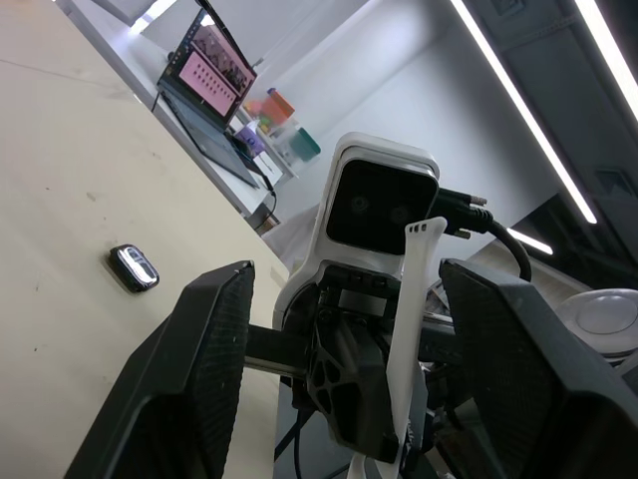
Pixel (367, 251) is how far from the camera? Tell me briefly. Looking through the camera, pixel (367, 251) is about 17.1 cm away.
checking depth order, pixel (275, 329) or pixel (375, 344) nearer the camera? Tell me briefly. Weighing pixel (275, 329) against pixel (375, 344) for camera distance, the nearer is pixel (375, 344).
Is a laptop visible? Yes
